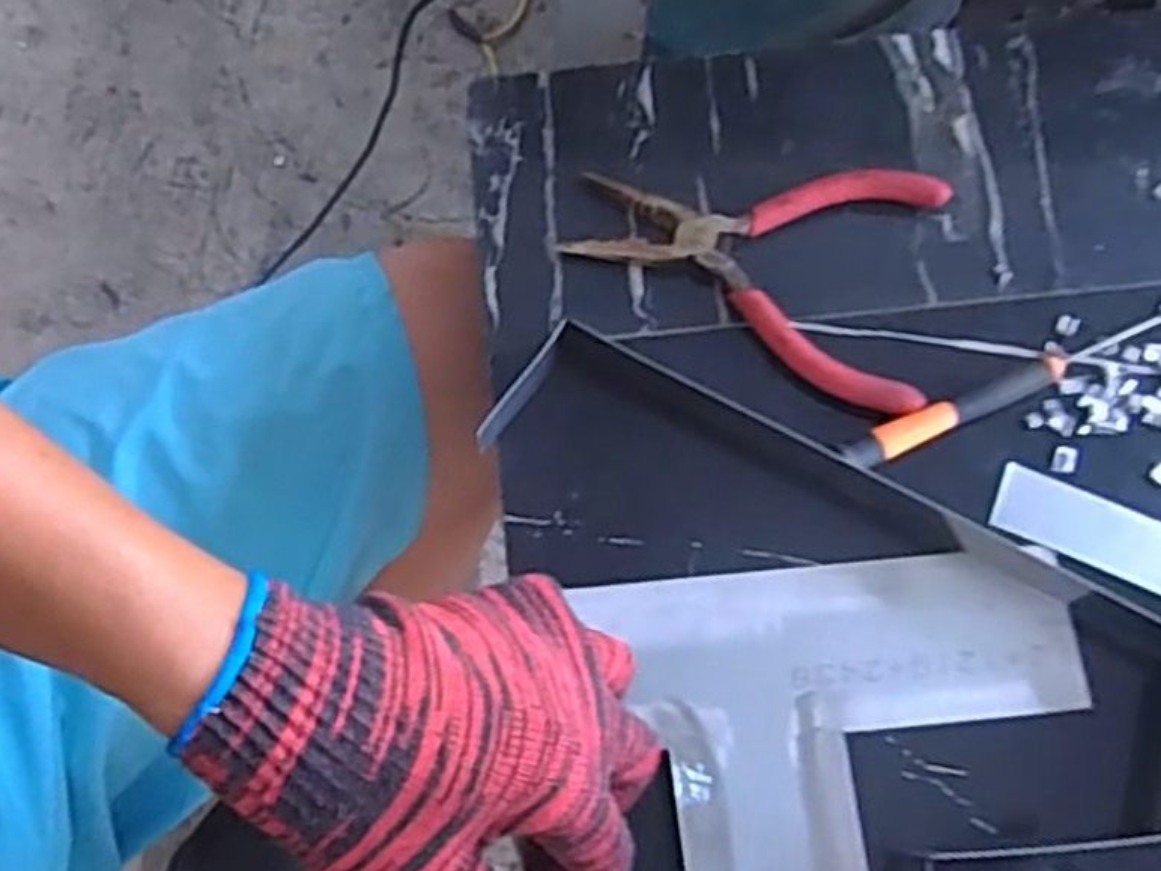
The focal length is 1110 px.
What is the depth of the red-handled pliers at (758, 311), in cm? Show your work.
Edges: (589, 180), (946, 205)
Real span across the line of sight ~ 14.1 cm
Apparent span = sqrt((946 - 589)**2 + (205 - 180)**2) = 358 px
Distance from the camera = focal length * real span / apparent span = 1110 * 14.1 / 358 = 43.7 cm
